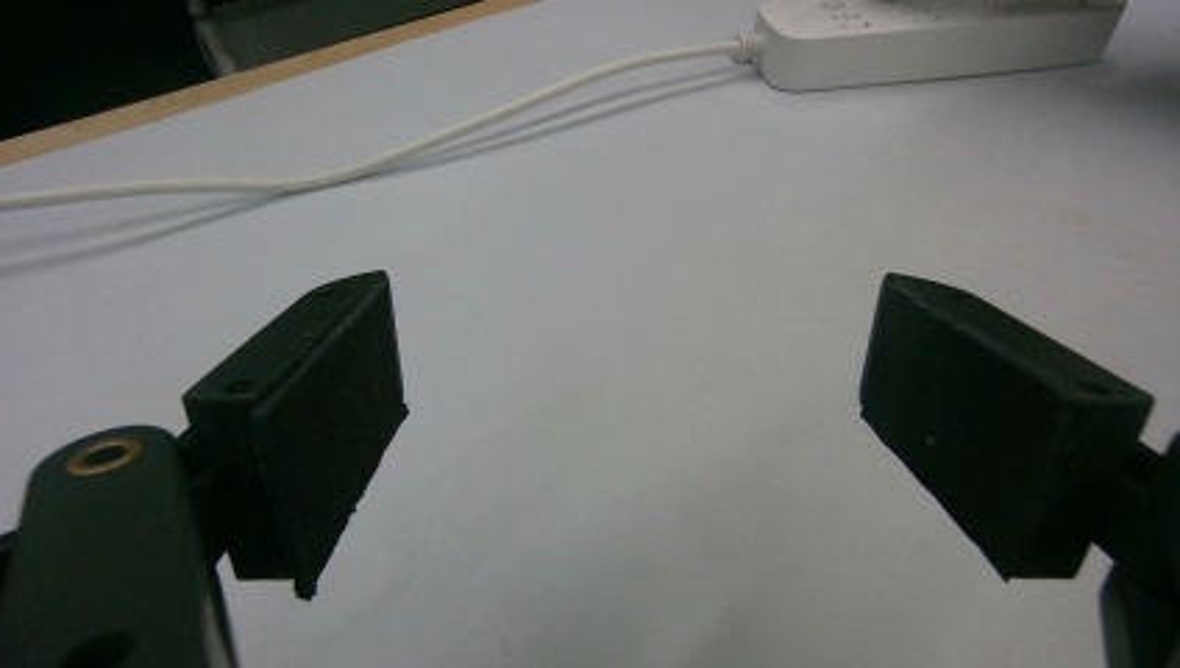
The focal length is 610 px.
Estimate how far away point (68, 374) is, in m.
0.232
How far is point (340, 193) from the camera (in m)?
0.310
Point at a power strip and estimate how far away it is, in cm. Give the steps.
Position in the image: (839, 43)
Opposite edges: (763, 45), (1106, 45)
Span in pixels = 1106 − 763 = 343 px
Actual span ≈ 20.2 cm
Depth = focal length × actual span / span in pixels = 610 × 20.2 / 343 = 35.9 cm
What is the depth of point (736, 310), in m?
0.233
